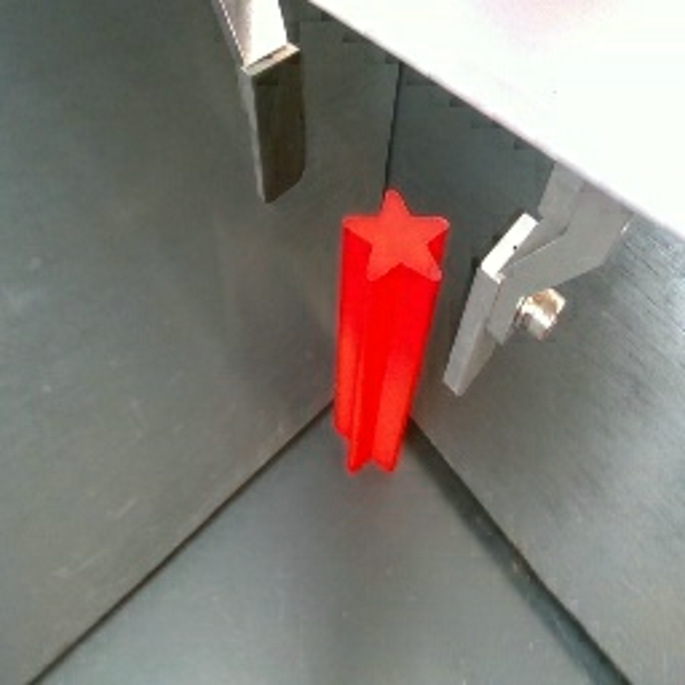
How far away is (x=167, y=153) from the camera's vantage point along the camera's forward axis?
0.169m

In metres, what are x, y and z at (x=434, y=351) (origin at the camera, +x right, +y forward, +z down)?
(0.049, 0.205, 0.002)

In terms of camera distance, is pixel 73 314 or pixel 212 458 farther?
pixel 212 458

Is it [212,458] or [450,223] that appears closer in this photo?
[212,458]

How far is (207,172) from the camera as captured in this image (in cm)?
17.7

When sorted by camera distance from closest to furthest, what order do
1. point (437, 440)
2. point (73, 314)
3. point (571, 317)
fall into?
point (73, 314)
point (571, 317)
point (437, 440)

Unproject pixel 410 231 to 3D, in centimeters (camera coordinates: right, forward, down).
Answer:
(2.5, 13.7, -2.8)

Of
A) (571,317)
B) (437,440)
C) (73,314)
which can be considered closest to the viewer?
(73,314)

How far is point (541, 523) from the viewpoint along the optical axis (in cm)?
17.6

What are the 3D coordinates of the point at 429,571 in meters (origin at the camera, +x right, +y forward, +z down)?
(0.042, 0.185, 0.075)

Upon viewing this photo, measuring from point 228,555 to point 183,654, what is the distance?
33 mm

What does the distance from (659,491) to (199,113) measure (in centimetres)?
21.3

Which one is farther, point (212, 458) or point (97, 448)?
point (212, 458)

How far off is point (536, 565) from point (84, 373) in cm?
19.1

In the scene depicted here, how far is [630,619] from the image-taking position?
0.521ft

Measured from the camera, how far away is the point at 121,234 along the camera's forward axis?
0.530 feet

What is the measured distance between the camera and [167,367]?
0.172 metres

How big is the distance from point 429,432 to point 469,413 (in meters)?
0.021

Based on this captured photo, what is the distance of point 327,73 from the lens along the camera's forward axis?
0.669ft

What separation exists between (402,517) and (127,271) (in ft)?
0.472

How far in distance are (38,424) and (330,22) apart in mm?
183

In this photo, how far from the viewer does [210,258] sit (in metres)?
0.179

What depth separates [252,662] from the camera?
16.6 centimetres
